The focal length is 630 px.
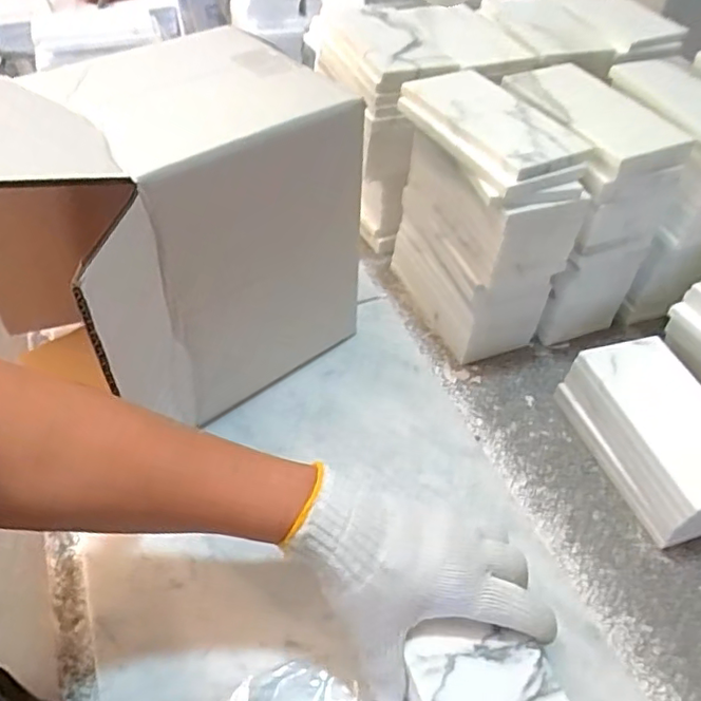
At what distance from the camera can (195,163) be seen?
0.359 m

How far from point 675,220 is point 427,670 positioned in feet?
1.387

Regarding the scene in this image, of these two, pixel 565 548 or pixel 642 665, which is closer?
pixel 642 665

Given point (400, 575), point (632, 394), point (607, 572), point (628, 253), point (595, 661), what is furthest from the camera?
point (628, 253)

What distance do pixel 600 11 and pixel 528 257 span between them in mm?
372

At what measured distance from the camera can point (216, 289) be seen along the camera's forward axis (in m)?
0.464

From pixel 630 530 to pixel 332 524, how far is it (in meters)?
0.267

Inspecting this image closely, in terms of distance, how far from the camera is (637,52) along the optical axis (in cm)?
63.8

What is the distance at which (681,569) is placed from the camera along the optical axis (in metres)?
0.452

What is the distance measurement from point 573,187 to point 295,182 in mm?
213

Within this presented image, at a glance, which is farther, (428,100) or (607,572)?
(428,100)

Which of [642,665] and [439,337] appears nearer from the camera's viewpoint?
[642,665]

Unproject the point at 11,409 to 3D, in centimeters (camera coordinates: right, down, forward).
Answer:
(-15.7, 2.7, 28.9)

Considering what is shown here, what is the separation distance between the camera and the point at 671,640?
0.417 metres

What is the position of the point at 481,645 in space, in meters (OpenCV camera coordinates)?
(0.076, 0.170, 0.361)

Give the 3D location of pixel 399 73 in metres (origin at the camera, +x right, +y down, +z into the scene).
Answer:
(0.043, -0.244, 0.550)

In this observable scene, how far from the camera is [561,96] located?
1.774 ft

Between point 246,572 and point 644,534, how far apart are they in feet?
0.984

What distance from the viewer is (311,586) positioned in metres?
0.420

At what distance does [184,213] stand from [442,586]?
0.267 m

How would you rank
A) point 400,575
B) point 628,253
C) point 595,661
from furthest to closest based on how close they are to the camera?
point 628,253 > point 595,661 > point 400,575

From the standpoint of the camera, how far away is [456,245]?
0.535 metres

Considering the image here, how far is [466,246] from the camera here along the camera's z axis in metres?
0.522
